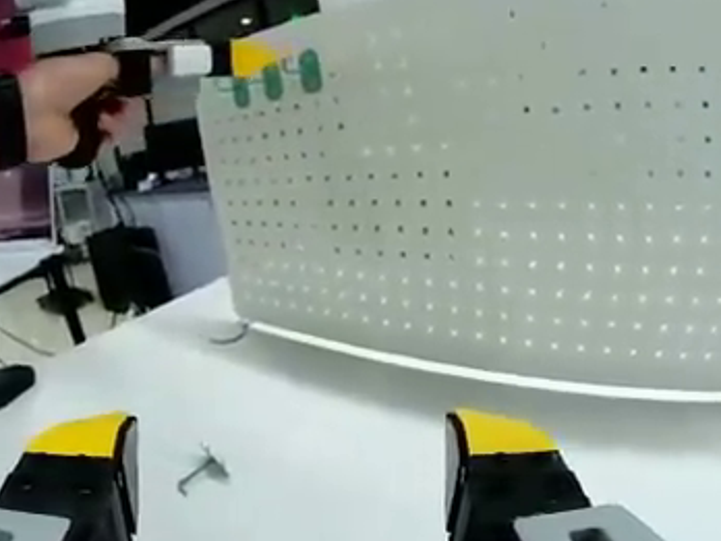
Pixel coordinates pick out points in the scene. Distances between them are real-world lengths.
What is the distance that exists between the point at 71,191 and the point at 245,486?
5.213 m

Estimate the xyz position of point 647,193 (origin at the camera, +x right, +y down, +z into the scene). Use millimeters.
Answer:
(230, -50, 289)

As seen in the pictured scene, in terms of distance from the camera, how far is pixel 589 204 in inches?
12.52

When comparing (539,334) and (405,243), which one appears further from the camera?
(405,243)

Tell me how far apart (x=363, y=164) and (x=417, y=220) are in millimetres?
75

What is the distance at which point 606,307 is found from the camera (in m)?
0.339

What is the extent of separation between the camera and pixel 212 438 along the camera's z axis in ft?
1.235

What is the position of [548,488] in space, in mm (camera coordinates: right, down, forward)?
(41, 46, 78)

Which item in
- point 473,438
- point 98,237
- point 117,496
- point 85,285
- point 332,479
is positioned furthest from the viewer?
point 85,285

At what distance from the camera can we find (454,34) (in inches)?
12.61

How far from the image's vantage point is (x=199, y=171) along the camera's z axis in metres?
3.024

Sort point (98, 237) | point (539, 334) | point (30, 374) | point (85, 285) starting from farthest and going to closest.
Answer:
1. point (85, 285)
2. point (98, 237)
3. point (30, 374)
4. point (539, 334)

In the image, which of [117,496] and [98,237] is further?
[98,237]

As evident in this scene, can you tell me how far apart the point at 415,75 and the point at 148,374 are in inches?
17.78

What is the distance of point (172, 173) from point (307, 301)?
275.3 cm

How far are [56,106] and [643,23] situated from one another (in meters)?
0.411

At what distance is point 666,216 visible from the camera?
286 mm

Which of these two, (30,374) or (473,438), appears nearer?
(473,438)

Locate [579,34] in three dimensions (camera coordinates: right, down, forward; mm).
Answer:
(176, -170, 270)

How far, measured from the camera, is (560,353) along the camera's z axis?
37.5cm

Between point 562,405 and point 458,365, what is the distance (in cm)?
11.8

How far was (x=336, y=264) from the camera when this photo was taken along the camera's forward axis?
47.6cm

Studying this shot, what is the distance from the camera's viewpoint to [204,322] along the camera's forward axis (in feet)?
2.050
